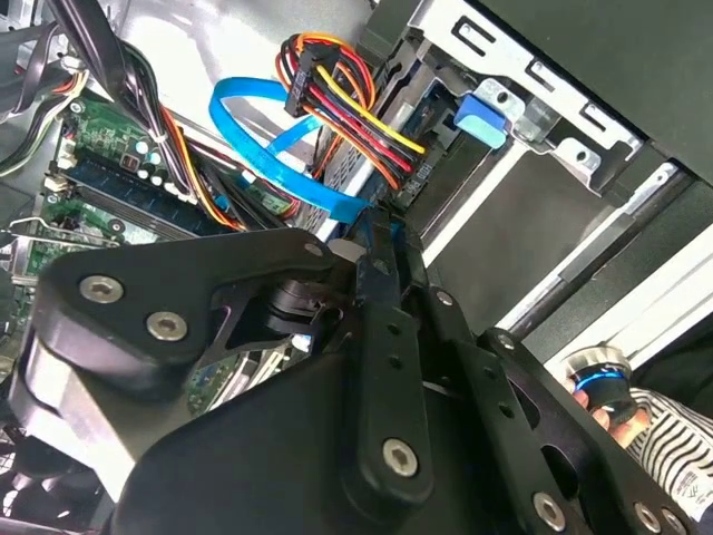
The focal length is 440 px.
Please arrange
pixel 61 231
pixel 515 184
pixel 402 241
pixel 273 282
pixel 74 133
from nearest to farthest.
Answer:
pixel 273 282
pixel 402 241
pixel 515 184
pixel 74 133
pixel 61 231

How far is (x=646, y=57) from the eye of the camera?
116mm

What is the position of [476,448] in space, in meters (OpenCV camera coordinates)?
(0.022, 0.033, 0.079)

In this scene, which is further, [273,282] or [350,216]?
[350,216]

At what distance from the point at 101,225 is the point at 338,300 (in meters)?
0.28

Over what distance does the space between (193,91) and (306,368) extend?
261mm

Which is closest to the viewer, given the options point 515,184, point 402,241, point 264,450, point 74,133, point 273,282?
point 264,450

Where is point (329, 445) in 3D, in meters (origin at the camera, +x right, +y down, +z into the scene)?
(-0.004, 0.028, 0.068)

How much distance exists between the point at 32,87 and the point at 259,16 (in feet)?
0.42

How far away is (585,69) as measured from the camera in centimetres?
11.8

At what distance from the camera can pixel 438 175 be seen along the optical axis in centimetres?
15.6

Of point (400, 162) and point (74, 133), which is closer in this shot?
point (400, 162)

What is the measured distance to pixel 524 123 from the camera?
0.475ft

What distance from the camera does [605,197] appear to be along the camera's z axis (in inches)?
5.79

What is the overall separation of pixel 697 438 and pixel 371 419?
32.20 inches

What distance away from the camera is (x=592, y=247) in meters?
0.16

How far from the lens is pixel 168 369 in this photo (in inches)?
2.58

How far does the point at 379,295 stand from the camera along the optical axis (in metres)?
0.10

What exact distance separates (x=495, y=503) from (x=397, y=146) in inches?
4.29

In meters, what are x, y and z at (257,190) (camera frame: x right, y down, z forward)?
(-0.057, -0.045, 0.262)

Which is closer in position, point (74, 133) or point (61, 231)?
point (74, 133)

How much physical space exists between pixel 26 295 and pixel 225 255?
35.0cm

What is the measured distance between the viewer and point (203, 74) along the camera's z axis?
0.28 metres
